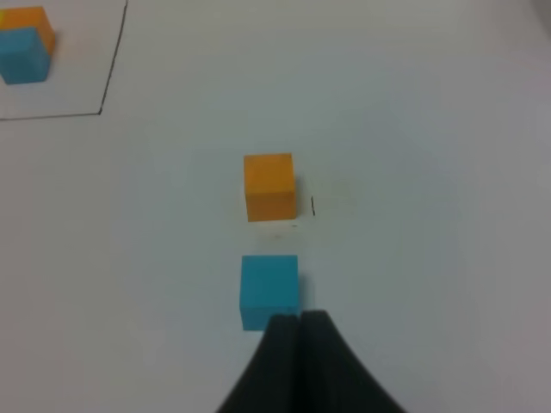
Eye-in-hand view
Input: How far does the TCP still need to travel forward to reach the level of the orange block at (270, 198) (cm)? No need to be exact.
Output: 28 centimeters
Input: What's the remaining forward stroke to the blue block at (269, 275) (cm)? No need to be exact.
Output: 22 centimeters
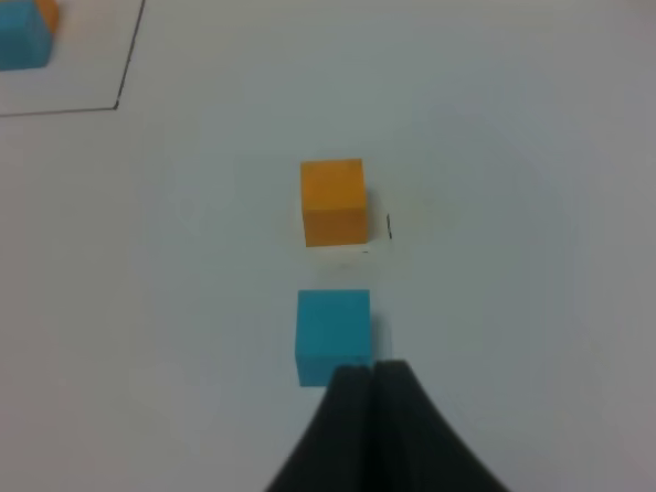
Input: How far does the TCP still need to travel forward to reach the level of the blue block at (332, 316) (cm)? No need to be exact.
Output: 22 centimeters
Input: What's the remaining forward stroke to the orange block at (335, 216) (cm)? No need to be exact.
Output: 28 centimeters
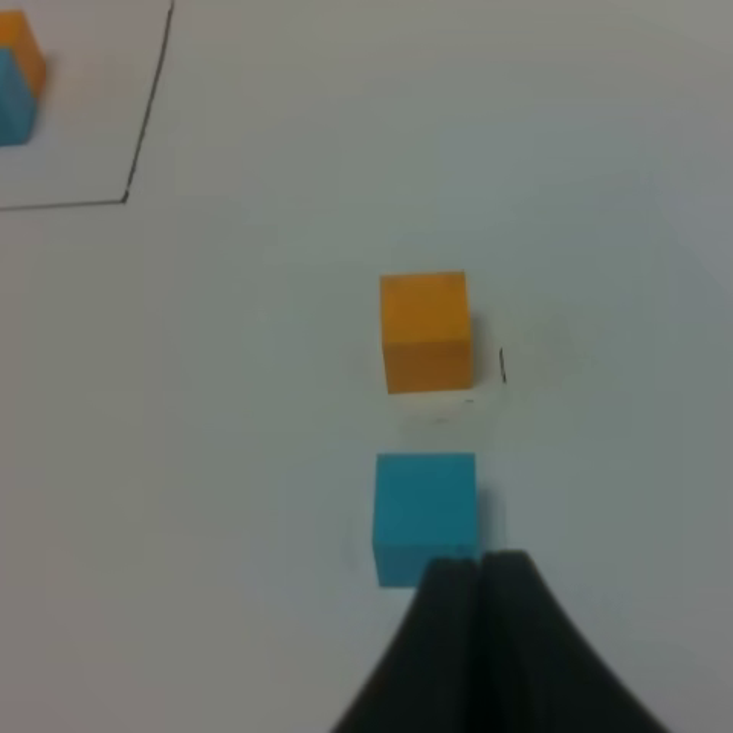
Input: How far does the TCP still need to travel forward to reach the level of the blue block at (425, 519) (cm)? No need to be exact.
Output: 21 centimeters
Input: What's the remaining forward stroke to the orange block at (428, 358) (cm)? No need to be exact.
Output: 28 centimeters
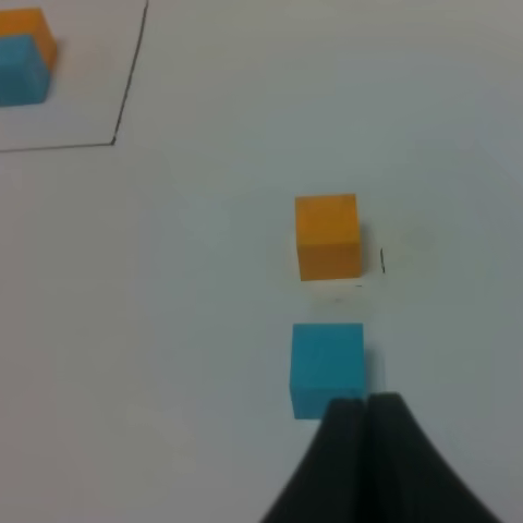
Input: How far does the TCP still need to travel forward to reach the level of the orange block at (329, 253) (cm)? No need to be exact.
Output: 28 centimeters
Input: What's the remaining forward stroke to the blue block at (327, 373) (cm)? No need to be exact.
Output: 21 centimeters
